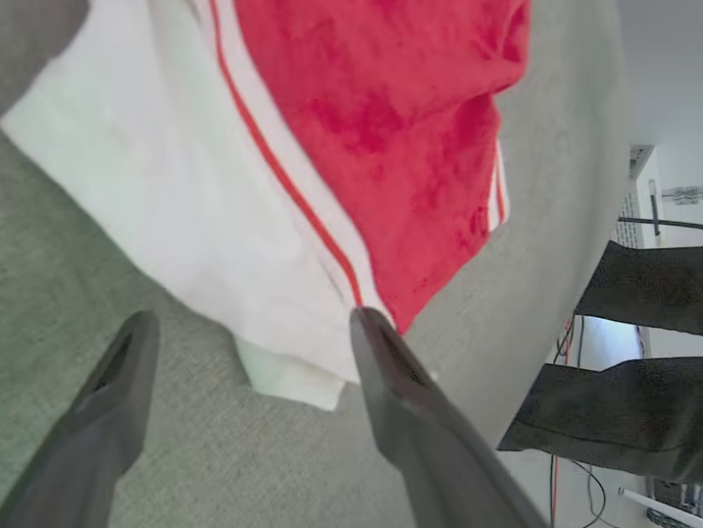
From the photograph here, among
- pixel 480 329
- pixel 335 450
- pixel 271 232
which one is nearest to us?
pixel 271 232

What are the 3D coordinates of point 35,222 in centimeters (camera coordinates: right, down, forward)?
(-8.0, -1.0, 11.0)

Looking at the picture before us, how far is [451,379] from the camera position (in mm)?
292

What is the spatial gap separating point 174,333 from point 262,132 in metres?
0.066

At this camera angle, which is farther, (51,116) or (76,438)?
(51,116)

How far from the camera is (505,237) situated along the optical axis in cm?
33.8

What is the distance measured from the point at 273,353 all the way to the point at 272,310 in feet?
0.060

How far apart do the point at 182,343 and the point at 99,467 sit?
0.082 m

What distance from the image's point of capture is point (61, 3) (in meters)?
0.114

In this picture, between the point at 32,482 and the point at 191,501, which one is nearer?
the point at 32,482

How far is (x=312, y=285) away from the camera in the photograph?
0.160 metres

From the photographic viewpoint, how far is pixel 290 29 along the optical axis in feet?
0.489

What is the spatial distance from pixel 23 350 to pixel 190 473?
0.070 m

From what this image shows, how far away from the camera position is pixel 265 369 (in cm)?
16.7

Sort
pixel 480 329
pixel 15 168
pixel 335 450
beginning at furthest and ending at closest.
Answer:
pixel 480 329, pixel 335 450, pixel 15 168

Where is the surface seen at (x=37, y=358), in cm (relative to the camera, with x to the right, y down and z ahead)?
(-8.0, 2.5, 11.2)

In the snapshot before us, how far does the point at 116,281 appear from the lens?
127mm

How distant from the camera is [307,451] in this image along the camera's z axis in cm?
19.9

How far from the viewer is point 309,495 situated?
20.3 centimetres

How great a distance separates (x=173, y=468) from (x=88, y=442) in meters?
0.090

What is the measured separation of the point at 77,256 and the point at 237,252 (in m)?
0.045

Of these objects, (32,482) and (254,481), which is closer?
(32,482)

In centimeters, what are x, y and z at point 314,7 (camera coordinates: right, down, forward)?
(-1.2, -8.3, 15.5)
